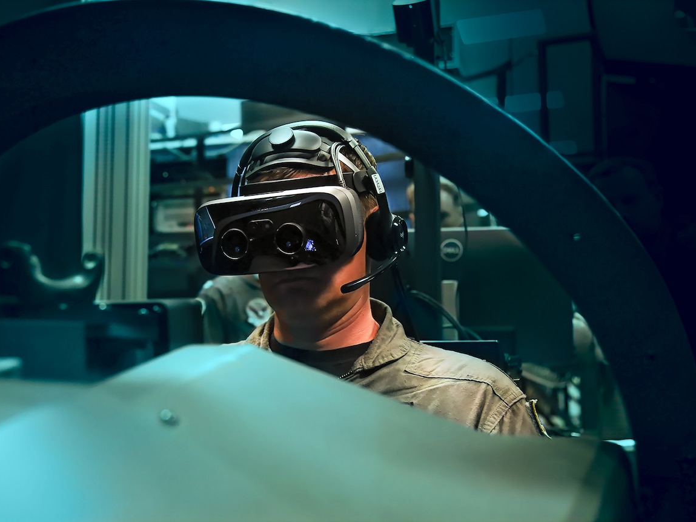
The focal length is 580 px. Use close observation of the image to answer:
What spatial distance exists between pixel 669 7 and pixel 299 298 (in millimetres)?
635

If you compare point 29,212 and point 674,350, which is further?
point 29,212

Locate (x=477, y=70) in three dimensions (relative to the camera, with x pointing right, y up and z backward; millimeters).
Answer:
(223, 329, -987)

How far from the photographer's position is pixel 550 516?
0.29 meters

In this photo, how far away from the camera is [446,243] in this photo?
4.74ft

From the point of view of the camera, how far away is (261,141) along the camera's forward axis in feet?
3.30

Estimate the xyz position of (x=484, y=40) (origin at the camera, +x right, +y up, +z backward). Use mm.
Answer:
(238, 385, -996)

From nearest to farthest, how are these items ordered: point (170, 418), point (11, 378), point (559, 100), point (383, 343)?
point (170, 418) < point (11, 378) < point (559, 100) < point (383, 343)

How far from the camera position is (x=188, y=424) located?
0.31 metres

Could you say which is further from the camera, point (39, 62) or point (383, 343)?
point (383, 343)

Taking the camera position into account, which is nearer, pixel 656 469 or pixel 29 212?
pixel 656 469

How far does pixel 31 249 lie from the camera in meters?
1.43

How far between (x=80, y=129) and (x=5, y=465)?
64.3 inches

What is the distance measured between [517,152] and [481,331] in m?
1.09

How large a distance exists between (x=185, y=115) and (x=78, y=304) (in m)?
1.12

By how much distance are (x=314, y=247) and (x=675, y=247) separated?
42cm

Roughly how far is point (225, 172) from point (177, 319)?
3.40ft

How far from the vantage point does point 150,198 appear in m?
1.97

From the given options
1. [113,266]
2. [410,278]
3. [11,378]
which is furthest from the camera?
[113,266]

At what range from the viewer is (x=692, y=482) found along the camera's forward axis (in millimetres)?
322

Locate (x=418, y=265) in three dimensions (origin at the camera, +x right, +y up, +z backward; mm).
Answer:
(171, -11, -1385)

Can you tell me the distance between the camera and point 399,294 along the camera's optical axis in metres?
1.26

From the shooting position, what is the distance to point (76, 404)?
321 millimetres
